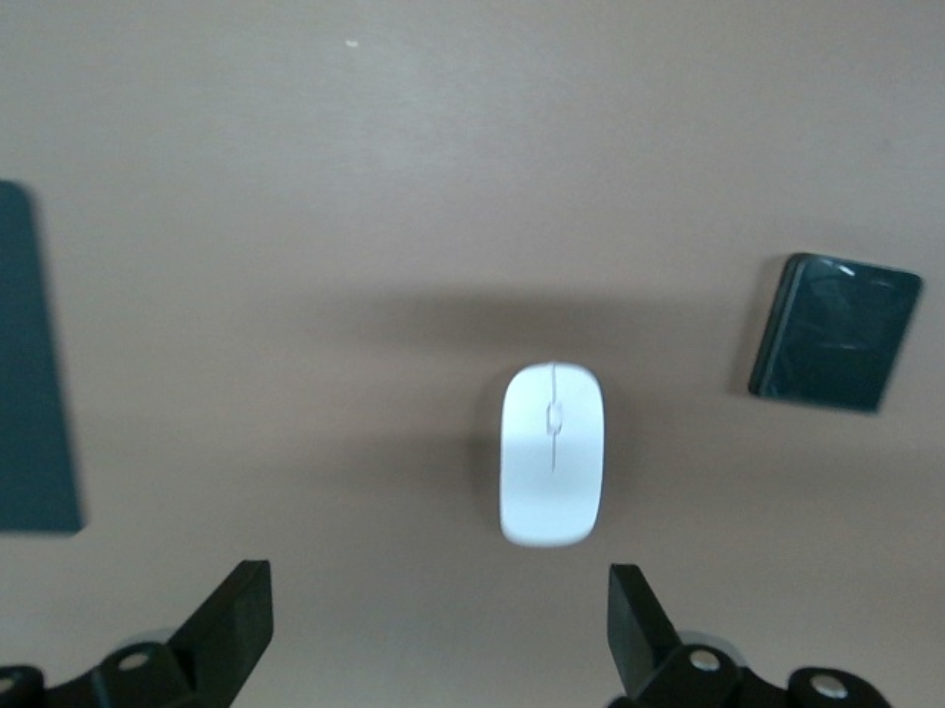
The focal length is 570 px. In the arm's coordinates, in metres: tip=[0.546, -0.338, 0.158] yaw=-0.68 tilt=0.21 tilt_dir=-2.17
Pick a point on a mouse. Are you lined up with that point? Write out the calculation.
Mouse: at (551, 455)
Where the gripper would land: (453, 379)
Gap right in the picture ≈ 0.055 m
Gap up in the picture ≈ -0.042 m
Picture right, in the arm's axes = (cos(yaw), sin(yaw)) = (cos(-0.68), sin(-0.68)) = (0.778, -0.629)
Picture up, in the arm's axes = (-sin(yaw), cos(yaw)) = (0.629, 0.778)
Move = gap right · picture right + gap up · picture up = 0.055 · (0.778, -0.629) + (-0.042) · (0.629, 0.778) = (0.016, -0.067) m
Target = tip + move = (0.546, -0.338) + (0.016, -0.067) = (0.562, -0.405) m
Distance to move = √(0.016² + (-0.067)²) = 0.069 m
Lined up (within 0.02 m)? 0.069 ≥ 0.02, so no
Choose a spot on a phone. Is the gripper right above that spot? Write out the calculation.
Phone: at (834, 351)
Where the gripper would land: (453, 379)
Gap right in the picture ≈ 0.216 m
Gap up in the picture ≈ 0.014 m
Picture right, in the arm's axes = (cos(yaw), sin(yaw)) = (cos(-0.68), sin(-0.68)) = (0.778, -0.629)
Picture up, in the arm's axes = (-sin(yaw), cos(yaw)) = (0.629, 0.778)
Move = gap right · picture right + gap up · picture up = 0.216 · (0.778, -0.629) + 0.014 · (0.629, 0.778) = (0.177, -0.125) m
Target = tip + move = (0.546, -0.338) + (0.177, -0.125) = (0.723, -0.463) m
Distance to move = √(0.177² + (-0.125)²) = 0.217 m
Lined up (within 0.02 m)? 0.217 ≥ 0.02, so no
